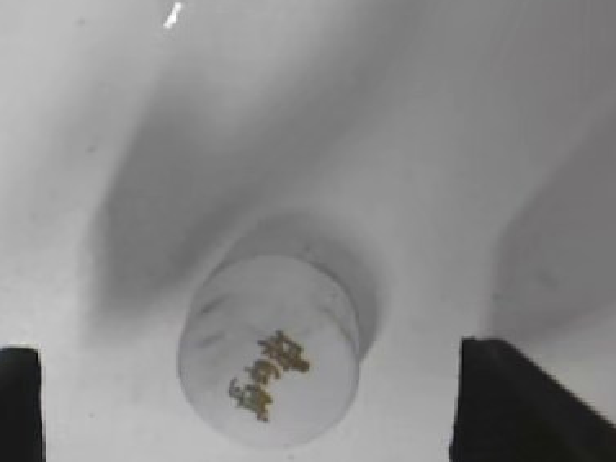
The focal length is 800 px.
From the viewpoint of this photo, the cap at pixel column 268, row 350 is 123mm away.
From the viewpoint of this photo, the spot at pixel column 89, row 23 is 123mm away.
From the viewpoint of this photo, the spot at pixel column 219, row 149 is 128mm away.
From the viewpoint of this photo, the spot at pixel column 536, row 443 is 93mm away.
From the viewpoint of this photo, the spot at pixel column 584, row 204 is 126mm away.
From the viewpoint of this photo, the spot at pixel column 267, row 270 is 127mm away.
